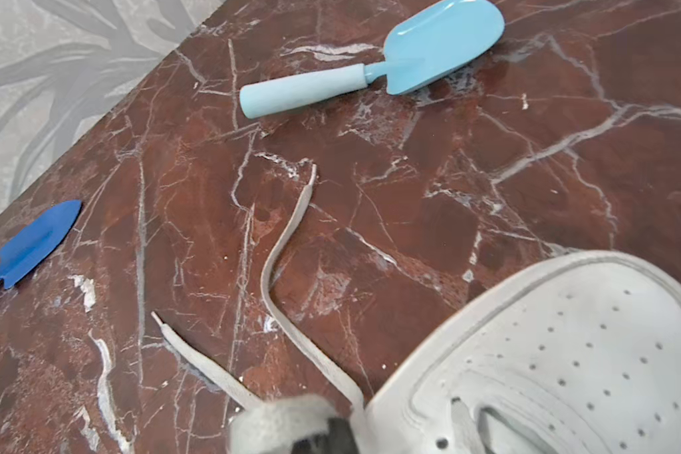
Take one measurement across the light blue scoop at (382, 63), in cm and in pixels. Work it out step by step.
True size ≈ 18.2 cm
Edge pixels: (270, 113), (500, 13)
Size in the image = √((500 − 270)² + (113 − 13)²) = 251 px
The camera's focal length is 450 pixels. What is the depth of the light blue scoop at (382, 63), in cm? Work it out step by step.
Distance from the camera = focal length × true size / size in the image = 450 × 18.2 / 251 = 32.6 cm
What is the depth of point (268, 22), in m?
0.48
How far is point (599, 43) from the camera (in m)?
0.28
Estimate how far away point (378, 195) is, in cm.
29.1
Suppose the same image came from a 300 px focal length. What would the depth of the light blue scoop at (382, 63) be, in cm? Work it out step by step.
Distance from the camera = focal length × true size / size in the image = 300 × 18.2 / 251 = 21.8 cm
